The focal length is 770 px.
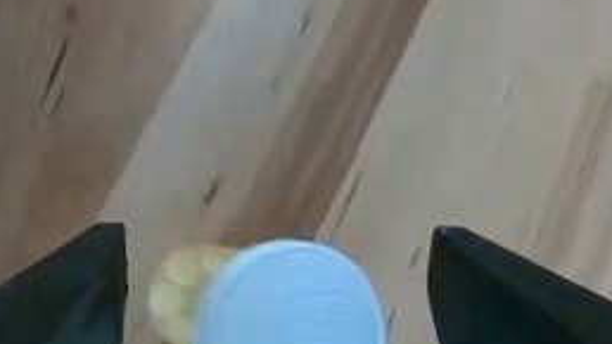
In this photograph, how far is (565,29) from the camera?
0.654ft

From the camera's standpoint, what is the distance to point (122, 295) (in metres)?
0.10

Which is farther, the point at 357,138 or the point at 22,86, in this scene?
the point at 357,138

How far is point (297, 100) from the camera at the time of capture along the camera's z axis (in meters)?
0.17

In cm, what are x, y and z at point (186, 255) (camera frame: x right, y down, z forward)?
(-2.5, 1.7, 16.0)

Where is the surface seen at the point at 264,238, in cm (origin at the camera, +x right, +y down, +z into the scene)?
(-1.0, 1.4, 17.0)

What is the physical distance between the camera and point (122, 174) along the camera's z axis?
16.1cm

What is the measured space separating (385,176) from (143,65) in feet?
0.20

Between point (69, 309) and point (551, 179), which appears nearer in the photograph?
point (69, 309)

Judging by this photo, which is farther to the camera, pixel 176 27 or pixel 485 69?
pixel 485 69

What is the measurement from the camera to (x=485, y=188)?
189mm

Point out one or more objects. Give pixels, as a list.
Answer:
- yellow bottle (255, 330)

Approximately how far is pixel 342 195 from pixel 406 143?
20mm

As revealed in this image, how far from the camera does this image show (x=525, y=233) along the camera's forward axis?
19.2 cm

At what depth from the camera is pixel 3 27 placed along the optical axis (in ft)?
0.50

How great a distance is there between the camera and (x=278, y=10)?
0.572 feet

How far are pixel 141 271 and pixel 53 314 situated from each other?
87 millimetres

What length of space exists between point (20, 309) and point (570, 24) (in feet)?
0.54
